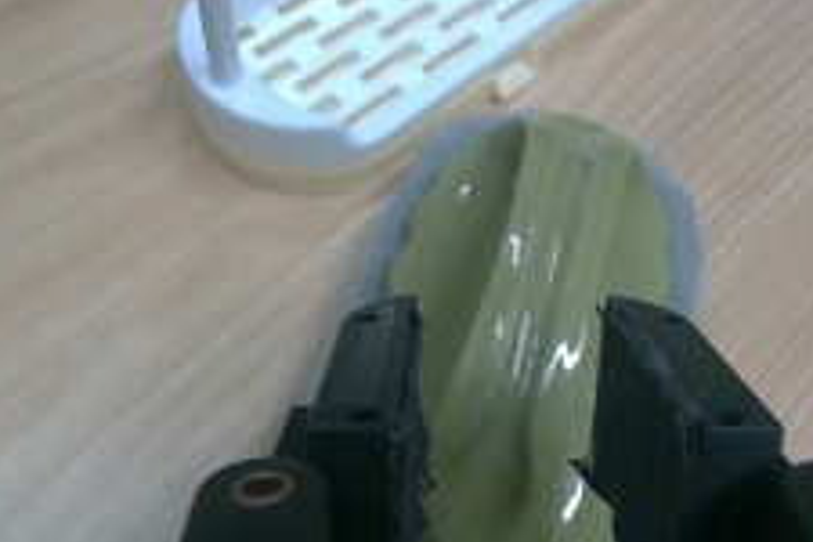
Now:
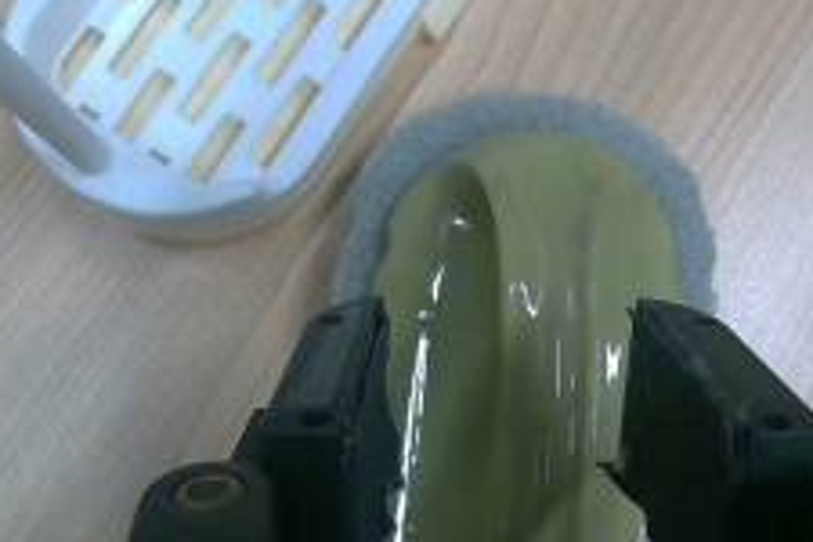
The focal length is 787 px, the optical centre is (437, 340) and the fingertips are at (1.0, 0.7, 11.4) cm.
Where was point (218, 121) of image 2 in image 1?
[322, 96]
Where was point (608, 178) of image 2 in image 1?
[623, 159]
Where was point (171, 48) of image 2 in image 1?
[304, 48]
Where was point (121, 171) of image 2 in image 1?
[245, 90]
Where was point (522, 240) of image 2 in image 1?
[533, 187]
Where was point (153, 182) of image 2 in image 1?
[265, 102]
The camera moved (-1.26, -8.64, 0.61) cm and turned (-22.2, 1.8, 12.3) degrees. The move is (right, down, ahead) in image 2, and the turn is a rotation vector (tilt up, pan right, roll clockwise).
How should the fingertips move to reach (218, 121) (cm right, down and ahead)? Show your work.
Same point in image 1: (322, 96)
Lens distortion: small
Corrected for the turn = (322, 96) rotated by (22.2, -1.8, -12.3) degrees = (168, -263)
Shift in y = -263 - 121 = -384 px
Pixels from centre = -263 - 340 = -603 px
Depth = (focal length * move down - pixels from centre * move ahead) / shift = (787 * (-8.64) - (-603) * 0.61) / (-384) = (-6799.68 - (-367.83)) / (-384) = -6431.85 / (-384) = 16.7 cm
Right of the camera = (x - centre x) * depth / focal length = (218 - 437) * 16.7 / 787 = -4.6 cm
Down from the camera = (y - centre y) * depth / focal length = (121 - 340) * 16.7 / 787 = -4.6 cm
From the fingertips = (right, down, depth) - fingertips = (-4.6, -4.6, 16.7) - (1.0, 0.7, 11.4) = (-5.6, -5.3, 5.3) cm
Would closing now pinch that exact spot? no
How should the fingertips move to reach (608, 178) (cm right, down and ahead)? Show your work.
Same point in image 1: (623, 159)
Lens distortion: small
Corrected for the turn = (623, 159) rotated by (22.2, -1.8, -12.3) degrees = (544, -253)
Shift in y = -253 - 178 = -431 px
Pixels from centre = -253 - 340 = -593 px
Depth = (focal length * move down - pixels from centre * move ahead) / shift = (787 * (-8.64) - (-593) * 0.61) / (-431) = (-6799.68 - (-361.73)) / (-431) = -6437.95 / (-431) = 14.9 cm
Right of the camera = (x - centre x) * depth / focal length = (608 - 437) * 14.9 / 787 = 3.2 cm
Down from the camera = (y - centre y) * depth / focal length = (178 - 340) * 14.9 / 787 = -3.1 cm
From the fingertips = (right, down, depth) - fingertips = (3.2, -3.1, 14.9) - (1.0, 0.7, 11.4) = (2.2, -3.8, 3.5) cm
Would closing now pinch that exact spot? no
